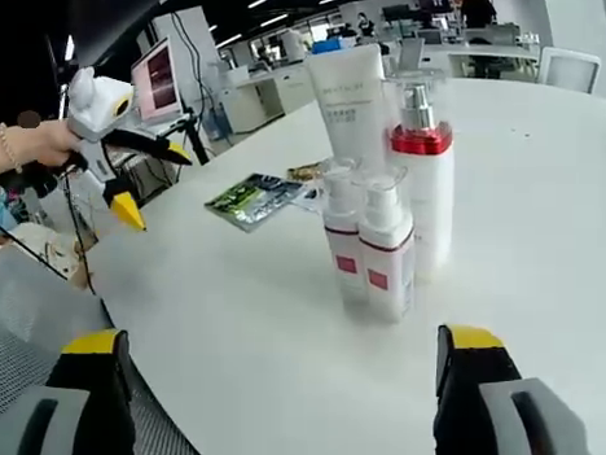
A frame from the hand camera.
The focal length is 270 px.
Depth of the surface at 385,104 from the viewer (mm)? Roughly 162 mm from the viewpoint.
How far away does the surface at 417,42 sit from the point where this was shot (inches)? Its depth is about 61.7 in.
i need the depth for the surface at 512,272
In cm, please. Estimated at 19.2 cm.
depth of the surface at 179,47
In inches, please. Its depth is about 134.8 in.
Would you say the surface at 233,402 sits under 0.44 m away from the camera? yes
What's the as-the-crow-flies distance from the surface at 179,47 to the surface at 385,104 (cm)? Straight line: 479.4 cm.
